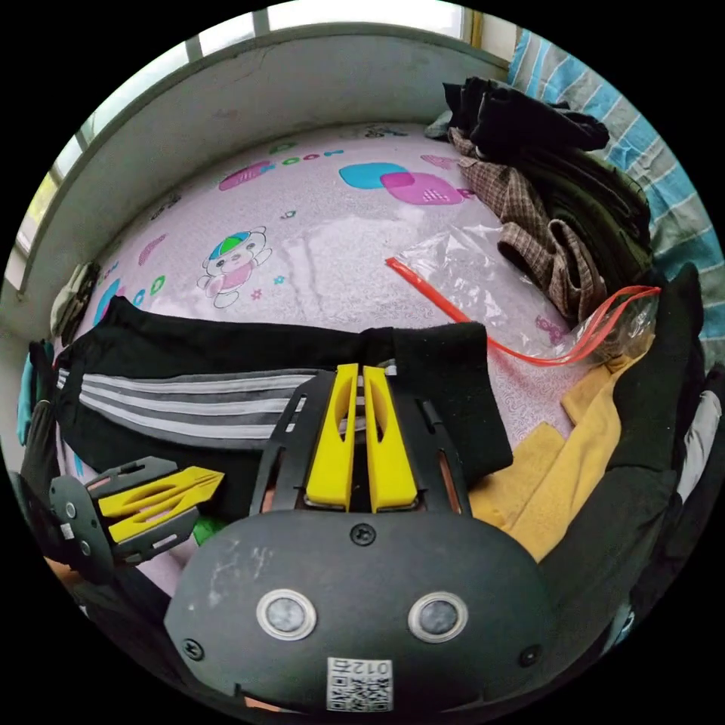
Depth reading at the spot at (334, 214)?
29.7 cm
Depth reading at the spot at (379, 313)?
24.2 cm
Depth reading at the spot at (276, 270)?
26.8 cm
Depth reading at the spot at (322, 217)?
29.7 cm
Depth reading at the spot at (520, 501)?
14.4 cm
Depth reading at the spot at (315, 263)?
26.7 cm
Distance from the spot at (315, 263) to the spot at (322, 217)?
11.2 cm
